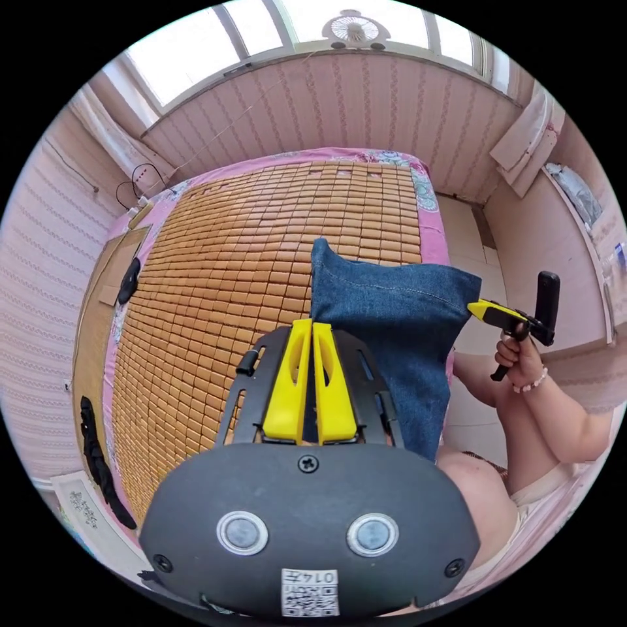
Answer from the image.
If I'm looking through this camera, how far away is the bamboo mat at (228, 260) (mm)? 414 mm
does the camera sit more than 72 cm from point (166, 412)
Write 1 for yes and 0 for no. 0
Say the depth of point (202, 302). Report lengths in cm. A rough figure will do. 40 cm
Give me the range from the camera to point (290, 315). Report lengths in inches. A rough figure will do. 14 in
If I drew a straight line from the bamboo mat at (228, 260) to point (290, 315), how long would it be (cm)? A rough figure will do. 23 cm
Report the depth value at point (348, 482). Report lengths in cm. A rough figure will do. 4 cm
